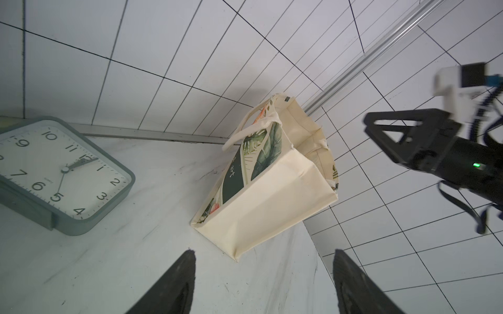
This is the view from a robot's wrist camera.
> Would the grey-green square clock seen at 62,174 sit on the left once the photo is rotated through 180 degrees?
No.
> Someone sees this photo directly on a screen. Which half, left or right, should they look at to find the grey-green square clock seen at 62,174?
Left.
